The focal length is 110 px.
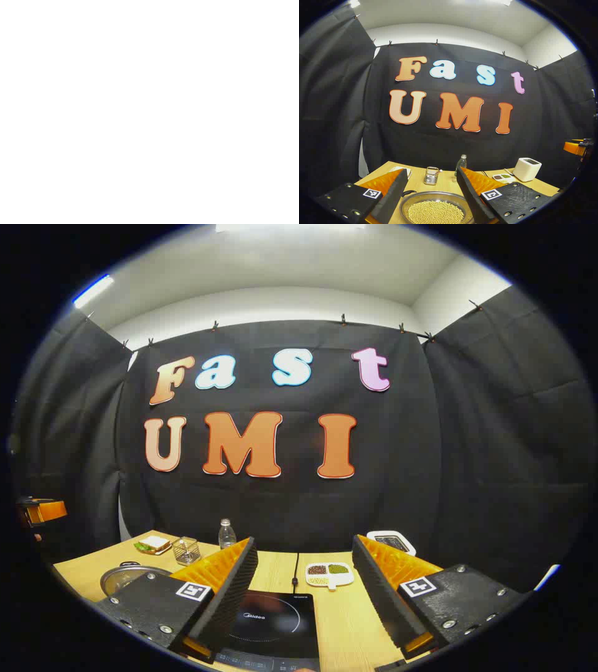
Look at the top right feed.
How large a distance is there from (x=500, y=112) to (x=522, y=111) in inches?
9.94

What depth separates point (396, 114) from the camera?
80.4 centimetres

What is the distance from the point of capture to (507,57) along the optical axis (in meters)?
0.91

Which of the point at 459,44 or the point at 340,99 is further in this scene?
the point at 459,44

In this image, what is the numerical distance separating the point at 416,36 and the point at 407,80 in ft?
1.97

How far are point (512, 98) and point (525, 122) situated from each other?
282 mm

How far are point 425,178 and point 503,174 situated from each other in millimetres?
580

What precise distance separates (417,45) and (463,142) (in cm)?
107.8

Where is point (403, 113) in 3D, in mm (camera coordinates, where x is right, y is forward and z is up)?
(-351, 814, -8)

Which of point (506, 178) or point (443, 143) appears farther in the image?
point (443, 143)

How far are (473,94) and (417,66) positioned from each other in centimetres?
54.4

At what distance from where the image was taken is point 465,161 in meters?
0.59

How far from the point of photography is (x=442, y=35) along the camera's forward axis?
916 millimetres

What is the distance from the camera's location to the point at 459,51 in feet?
3.00

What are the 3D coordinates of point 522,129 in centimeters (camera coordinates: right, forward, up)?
(69.9, 85.7, -17.1)

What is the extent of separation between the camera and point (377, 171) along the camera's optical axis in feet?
1.61

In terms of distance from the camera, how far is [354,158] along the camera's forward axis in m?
0.56

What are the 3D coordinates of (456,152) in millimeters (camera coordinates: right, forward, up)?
(79, 852, -381)

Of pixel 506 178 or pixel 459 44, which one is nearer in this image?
pixel 506 178

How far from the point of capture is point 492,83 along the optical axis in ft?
2.95

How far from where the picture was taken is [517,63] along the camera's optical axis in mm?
877
